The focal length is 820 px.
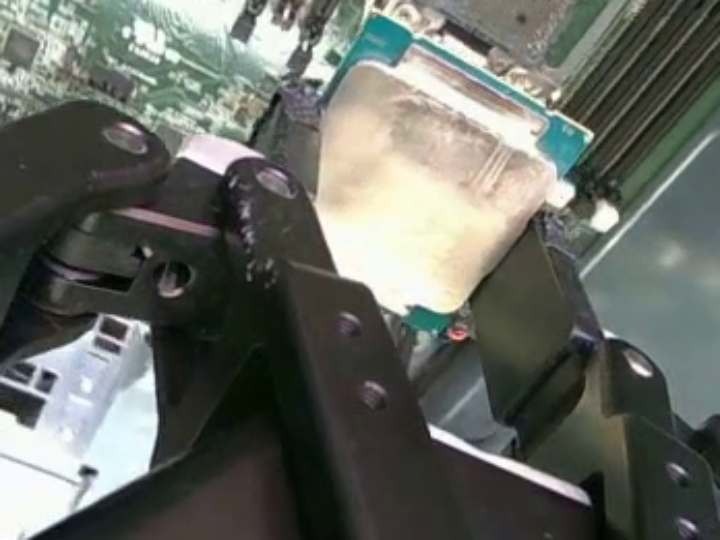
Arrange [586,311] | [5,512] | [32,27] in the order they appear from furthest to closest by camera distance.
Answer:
[5,512], [32,27], [586,311]

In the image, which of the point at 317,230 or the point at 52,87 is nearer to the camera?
the point at 317,230

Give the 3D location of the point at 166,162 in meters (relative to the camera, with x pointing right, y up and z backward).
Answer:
(-0.025, 0.014, -0.106)

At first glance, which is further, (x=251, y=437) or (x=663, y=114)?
(x=663, y=114)

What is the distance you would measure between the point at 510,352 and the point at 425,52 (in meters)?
0.052

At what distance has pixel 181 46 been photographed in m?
0.279

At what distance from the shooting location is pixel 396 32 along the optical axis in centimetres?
13.3

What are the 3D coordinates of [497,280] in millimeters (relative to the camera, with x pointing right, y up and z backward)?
(25, -2, -153)

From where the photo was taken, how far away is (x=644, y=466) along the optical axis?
93 mm

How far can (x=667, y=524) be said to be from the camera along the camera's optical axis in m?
0.085

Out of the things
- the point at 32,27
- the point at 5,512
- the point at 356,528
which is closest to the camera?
the point at 356,528

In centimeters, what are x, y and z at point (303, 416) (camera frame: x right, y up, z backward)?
(-0.5, -1.3, -7.6)

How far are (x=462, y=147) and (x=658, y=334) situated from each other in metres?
0.159

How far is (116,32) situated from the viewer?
27.6 centimetres

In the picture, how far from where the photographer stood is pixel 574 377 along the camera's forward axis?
12.2 cm

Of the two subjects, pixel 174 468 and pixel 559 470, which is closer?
pixel 174 468

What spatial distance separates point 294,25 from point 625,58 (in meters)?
0.112

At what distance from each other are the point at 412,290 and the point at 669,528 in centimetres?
7.8

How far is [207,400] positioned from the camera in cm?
9.8

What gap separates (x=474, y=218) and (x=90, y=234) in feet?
0.238

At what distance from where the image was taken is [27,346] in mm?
93

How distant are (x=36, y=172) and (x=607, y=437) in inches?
2.91

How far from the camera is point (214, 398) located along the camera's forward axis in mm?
96
